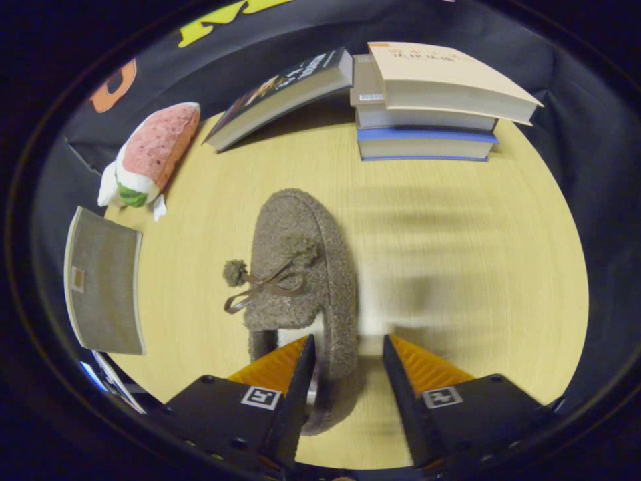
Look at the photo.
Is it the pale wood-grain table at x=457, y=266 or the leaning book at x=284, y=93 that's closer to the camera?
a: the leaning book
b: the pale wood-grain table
b
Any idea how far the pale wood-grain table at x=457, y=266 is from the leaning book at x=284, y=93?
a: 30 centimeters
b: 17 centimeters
a
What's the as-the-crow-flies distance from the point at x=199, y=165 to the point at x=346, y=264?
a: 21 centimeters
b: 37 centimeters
b
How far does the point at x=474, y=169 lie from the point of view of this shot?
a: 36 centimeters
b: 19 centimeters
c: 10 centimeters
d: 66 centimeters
b
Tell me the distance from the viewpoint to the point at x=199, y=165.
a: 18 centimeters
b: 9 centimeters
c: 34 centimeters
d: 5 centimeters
c
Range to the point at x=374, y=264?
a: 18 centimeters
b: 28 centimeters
a
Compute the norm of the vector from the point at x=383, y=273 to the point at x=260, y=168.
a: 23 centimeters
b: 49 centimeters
a
